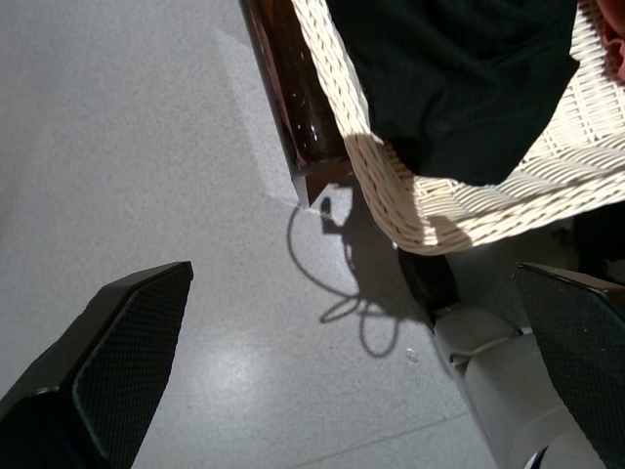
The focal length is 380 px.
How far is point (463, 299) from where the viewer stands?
0.596 meters

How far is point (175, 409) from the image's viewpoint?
0.705 m

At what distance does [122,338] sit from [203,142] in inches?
24.20

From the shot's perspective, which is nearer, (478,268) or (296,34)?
(296,34)

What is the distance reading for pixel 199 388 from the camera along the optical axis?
0.690 meters

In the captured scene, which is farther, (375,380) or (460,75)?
(375,380)

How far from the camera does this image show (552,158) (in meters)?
0.264

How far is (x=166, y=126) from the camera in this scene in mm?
656

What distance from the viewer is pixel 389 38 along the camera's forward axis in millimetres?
226

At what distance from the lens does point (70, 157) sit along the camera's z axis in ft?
2.286

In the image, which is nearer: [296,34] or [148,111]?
[296,34]

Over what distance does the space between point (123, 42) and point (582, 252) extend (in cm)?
80.7

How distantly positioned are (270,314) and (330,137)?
44.7 centimetres

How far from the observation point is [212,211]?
654 millimetres

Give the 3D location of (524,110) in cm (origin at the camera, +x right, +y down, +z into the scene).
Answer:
(12.9, -7.6, 22.9)

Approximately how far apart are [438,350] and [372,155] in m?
0.470

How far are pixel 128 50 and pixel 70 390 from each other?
29.31 inches

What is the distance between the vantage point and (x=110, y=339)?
7.2cm

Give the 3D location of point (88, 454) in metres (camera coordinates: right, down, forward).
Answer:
(-0.038, 0.037, 0.065)

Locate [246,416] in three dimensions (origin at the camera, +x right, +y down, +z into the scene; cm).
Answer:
(-11.4, 31.9, 67.9)

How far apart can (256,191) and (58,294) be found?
1.466ft
